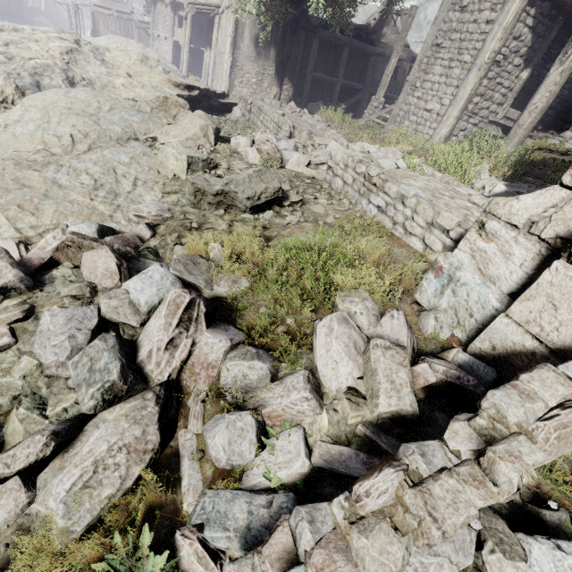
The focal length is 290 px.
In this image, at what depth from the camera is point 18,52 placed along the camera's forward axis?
27.8 ft

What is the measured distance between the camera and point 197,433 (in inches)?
73.4

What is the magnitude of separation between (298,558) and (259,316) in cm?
161

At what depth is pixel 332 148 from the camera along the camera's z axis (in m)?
6.14

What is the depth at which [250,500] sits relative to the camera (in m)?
1.47

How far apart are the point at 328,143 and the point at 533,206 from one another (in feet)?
16.7

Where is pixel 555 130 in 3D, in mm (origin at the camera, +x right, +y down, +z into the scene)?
(10335, -5981, 10969)

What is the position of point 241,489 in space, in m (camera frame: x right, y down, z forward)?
(-0.24, 1.11, 1.56)

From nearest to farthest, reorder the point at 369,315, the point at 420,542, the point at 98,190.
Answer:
the point at 420,542, the point at 369,315, the point at 98,190

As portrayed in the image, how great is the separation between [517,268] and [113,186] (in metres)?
4.87

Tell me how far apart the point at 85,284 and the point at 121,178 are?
99.3 inches

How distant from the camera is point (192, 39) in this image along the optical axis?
92.6ft

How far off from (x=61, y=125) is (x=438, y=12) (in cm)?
1238

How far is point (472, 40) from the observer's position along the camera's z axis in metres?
9.00

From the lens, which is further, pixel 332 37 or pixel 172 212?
pixel 332 37

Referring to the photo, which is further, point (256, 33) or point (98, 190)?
point (256, 33)

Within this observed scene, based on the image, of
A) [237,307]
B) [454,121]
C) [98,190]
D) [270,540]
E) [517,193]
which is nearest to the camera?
[270,540]

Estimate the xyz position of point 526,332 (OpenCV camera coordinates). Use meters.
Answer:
(1.64, 0.31, 1.95)

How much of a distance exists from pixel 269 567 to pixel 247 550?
28 cm

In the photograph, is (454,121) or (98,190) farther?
(454,121)

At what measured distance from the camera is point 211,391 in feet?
6.74

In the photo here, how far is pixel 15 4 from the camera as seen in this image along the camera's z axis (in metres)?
58.0

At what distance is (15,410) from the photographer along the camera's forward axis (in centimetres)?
196
